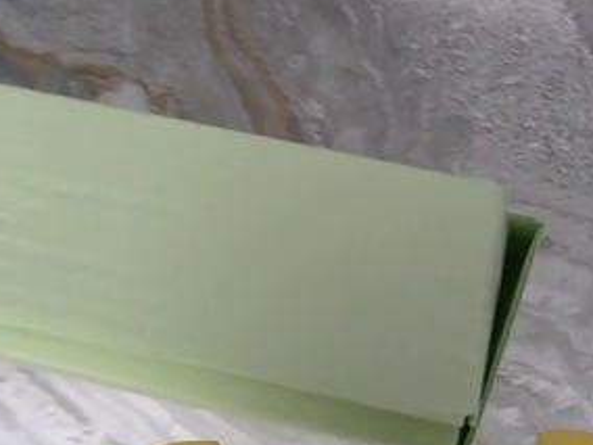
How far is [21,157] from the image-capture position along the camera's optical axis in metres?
0.134

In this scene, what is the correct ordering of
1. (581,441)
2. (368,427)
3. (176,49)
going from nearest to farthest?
(581,441), (368,427), (176,49)

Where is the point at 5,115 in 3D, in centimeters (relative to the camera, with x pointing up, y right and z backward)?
(1.8, -4.8, -13.7)

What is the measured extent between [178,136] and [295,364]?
41 millimetres

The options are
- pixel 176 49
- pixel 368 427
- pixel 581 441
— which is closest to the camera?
pixel 581 441

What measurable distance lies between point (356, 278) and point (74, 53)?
0.161m

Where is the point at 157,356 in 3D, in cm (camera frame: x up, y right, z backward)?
(-2.0, -2.0, -12.4)

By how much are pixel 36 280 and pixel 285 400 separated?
42 mm

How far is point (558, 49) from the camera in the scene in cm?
23.0

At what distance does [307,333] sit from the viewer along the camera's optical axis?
121mm

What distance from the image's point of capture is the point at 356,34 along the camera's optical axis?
23.9cm

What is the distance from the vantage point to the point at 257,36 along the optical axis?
0.244m

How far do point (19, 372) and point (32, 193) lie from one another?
0.123 meters

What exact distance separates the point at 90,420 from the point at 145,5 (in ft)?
0.401

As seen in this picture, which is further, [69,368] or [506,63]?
[506,63]

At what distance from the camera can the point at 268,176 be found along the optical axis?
12.9 centimetres

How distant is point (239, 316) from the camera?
123 mm

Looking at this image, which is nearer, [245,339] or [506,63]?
[245,339]

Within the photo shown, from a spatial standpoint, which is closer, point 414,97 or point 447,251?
point 447,251

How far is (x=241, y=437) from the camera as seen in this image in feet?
0.747

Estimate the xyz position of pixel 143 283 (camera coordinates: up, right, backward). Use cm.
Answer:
(-0.9, -2.3, -12.6)

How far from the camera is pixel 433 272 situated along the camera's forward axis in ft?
0.396
